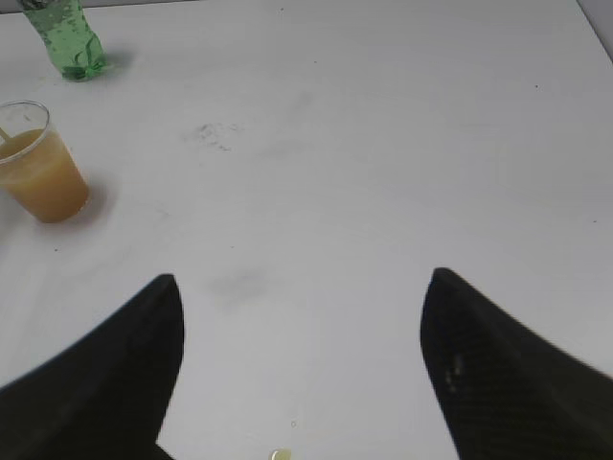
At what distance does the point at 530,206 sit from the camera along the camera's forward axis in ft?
1.304

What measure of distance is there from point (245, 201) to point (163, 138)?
13.2cm

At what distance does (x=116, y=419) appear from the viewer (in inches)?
3.15

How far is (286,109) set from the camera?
0.503 meters

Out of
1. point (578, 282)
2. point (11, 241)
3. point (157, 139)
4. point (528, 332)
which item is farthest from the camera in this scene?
point (157, 139)

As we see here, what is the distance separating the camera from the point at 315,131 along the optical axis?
0.478 metres

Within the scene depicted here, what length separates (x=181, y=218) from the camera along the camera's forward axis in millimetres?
423

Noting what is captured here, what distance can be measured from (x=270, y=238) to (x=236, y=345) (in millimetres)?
96

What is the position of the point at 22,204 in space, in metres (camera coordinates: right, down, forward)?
(-0.247, -0.007, 0.409)

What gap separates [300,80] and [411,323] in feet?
1.015

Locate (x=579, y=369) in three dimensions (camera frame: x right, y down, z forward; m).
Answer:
(0.044, 0.026, 0.077)

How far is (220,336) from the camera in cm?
35.1

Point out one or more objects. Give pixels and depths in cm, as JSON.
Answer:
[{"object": "cup", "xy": [38, 163], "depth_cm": 37.8}]

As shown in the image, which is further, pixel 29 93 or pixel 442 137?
pixel 29 93

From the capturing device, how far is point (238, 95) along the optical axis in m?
0.525

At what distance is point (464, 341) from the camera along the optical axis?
97 mm

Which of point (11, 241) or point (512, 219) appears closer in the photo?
point (512, 219)

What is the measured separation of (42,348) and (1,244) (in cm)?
12.3
